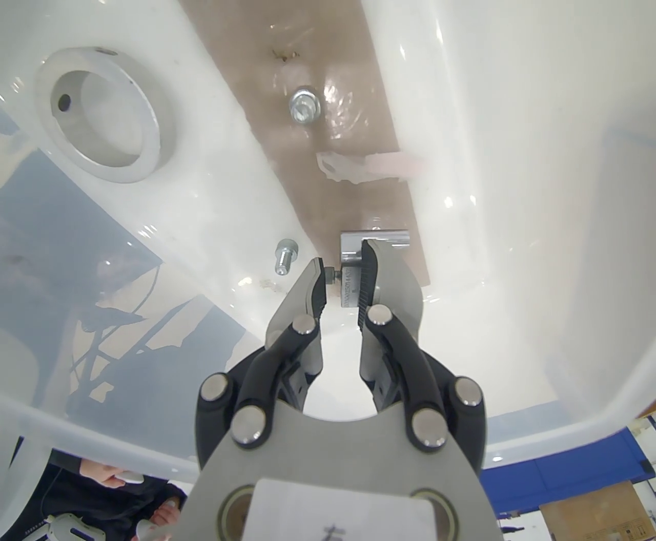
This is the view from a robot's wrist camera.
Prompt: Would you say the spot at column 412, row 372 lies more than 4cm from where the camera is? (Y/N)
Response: Y

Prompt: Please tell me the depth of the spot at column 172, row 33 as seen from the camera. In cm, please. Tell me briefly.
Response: Estimated at 8.0cm.

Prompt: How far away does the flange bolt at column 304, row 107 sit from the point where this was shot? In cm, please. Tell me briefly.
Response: Roughly 9.7cm.

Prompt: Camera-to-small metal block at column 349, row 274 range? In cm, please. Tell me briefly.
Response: Maybe 12.9cm.

